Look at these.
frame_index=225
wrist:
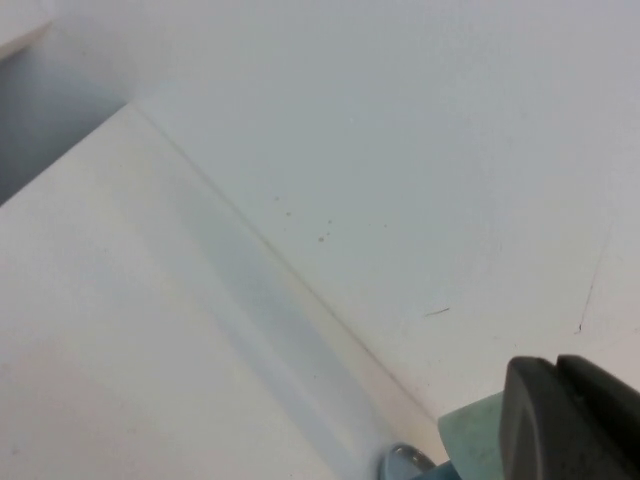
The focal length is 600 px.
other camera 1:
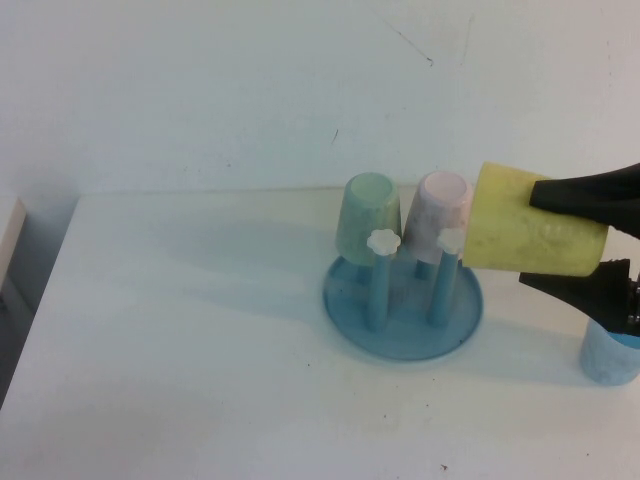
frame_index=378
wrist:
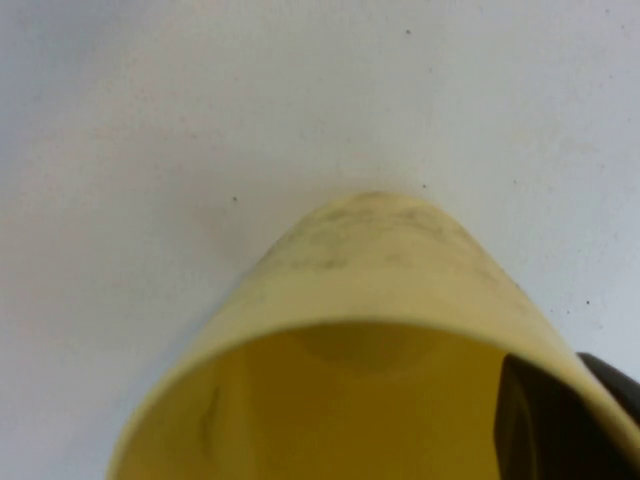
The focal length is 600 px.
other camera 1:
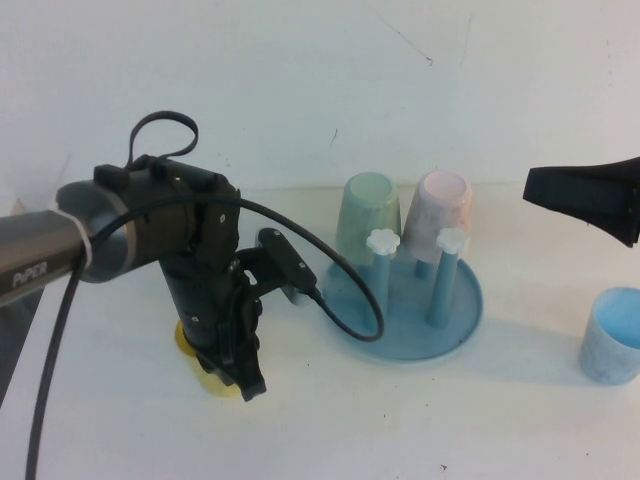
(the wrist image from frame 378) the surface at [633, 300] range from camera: 198 millimetres.
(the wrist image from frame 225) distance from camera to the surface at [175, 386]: 357 millimetres.
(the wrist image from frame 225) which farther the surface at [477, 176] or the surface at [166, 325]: The surface at [477, 176].
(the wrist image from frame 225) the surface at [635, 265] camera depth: 594 millimetres.
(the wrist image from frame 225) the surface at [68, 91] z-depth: 533 millimetres.
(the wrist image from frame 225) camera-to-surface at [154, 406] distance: 332 millimetres.
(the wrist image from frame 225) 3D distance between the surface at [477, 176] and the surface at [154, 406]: 359 millimetres.
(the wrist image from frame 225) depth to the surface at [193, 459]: 333 millimetres.
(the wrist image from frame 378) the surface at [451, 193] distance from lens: 188 millimetres.
